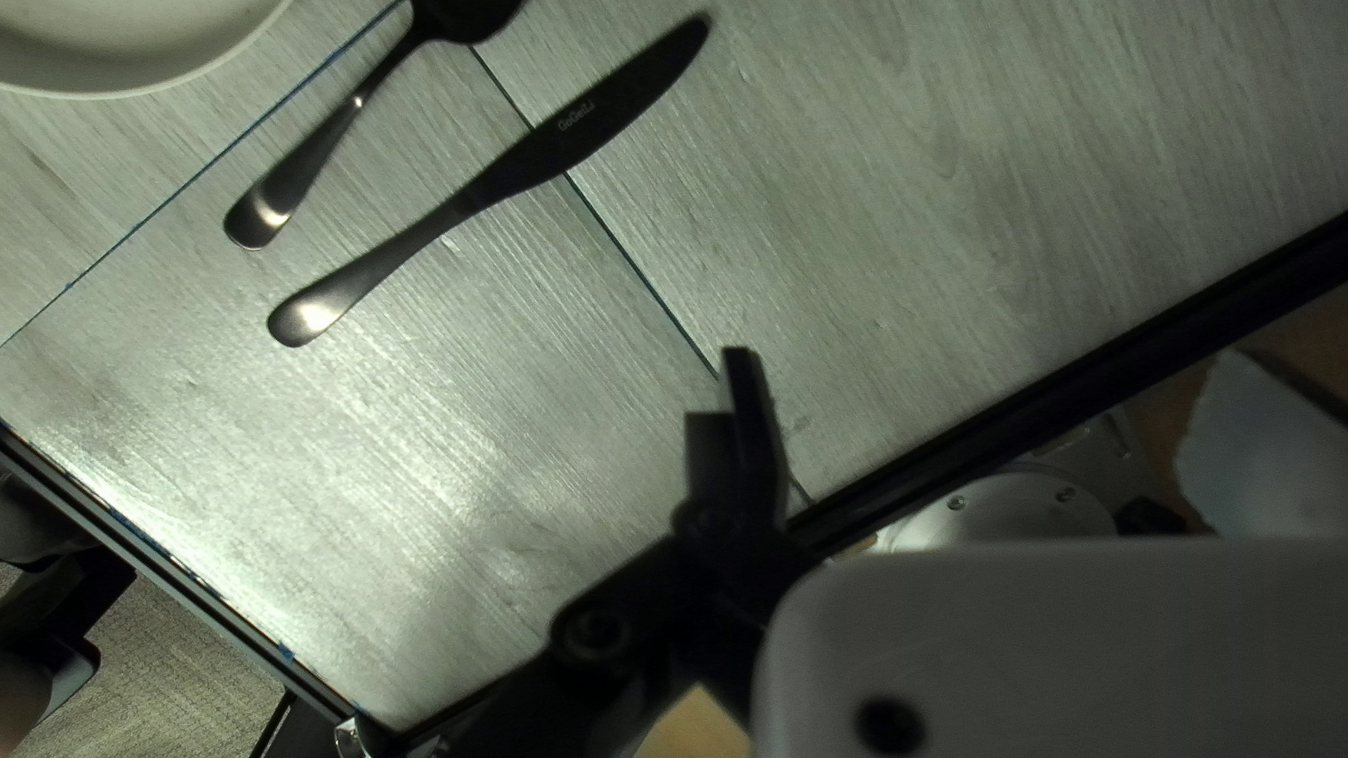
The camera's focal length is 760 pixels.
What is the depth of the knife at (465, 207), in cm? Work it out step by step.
Physical size: about 23.9 cm
Edge pixels: (277, 339), (703, 42)
Size in pixels = sqrt((703 - 277)^2 + (339 - 42)^2) = 519 px
Depth = focal length * physical size / size in pixels = 760 * 23.9 / 519 = 35.0 cm
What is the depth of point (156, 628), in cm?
156.3
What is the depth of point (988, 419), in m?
0.38
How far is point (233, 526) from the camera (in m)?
0.41
